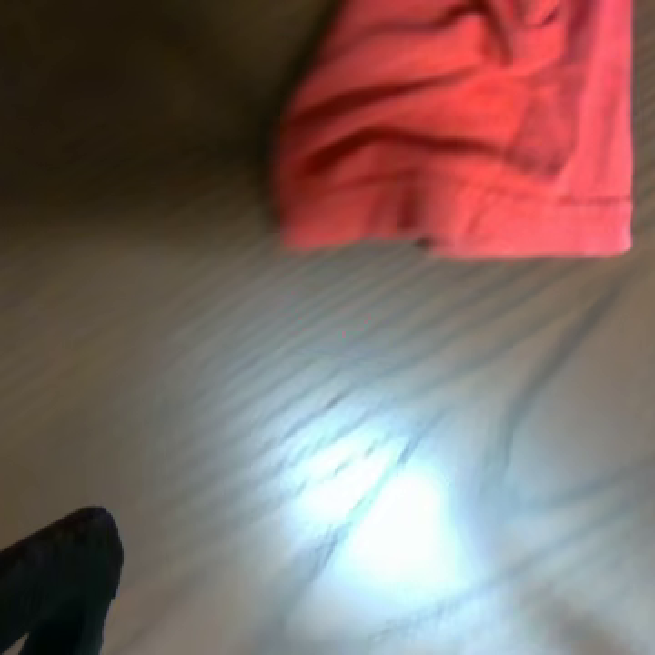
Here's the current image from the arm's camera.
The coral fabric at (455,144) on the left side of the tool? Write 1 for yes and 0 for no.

0

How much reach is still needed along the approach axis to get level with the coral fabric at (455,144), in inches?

Only counting the approach direction, the coral fabric at (455,144) is forward of the fingertip plane by 5 inches.

